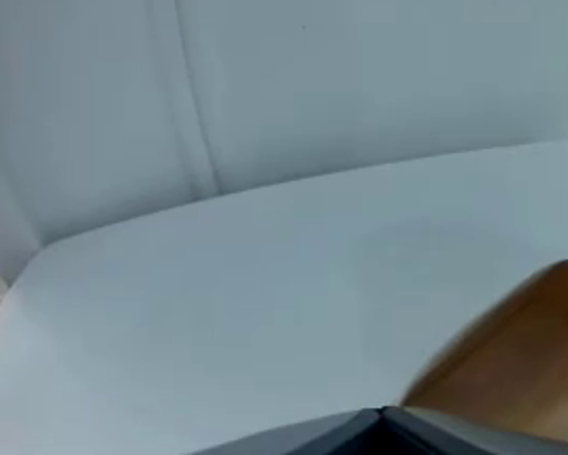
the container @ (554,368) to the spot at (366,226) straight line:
257mm
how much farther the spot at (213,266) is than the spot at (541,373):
227mm
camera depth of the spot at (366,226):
359mm
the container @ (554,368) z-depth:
118mm
